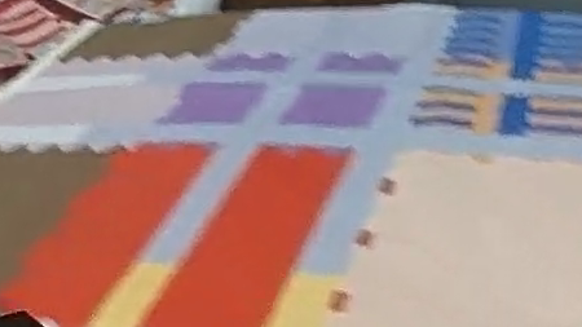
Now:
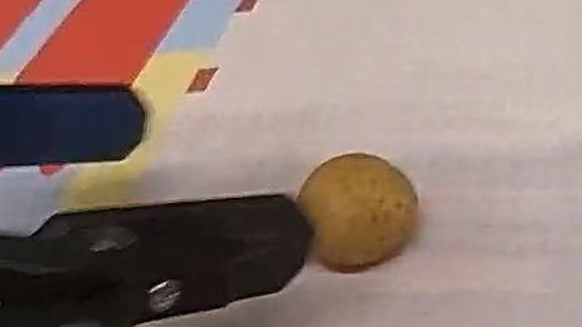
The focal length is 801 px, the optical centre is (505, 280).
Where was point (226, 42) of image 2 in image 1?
[353, 271]
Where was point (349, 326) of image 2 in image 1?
out of view
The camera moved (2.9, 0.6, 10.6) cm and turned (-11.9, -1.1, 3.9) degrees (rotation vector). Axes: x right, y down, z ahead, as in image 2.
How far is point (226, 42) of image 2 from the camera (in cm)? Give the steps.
In image 1: (353, 271)
Lens distortion: too large to triangulate
Depth by eye: about 25.3 cm
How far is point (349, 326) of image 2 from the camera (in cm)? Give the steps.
In image 1: out of view, so can't triangulate
Depth by eye: about 17.3 cm
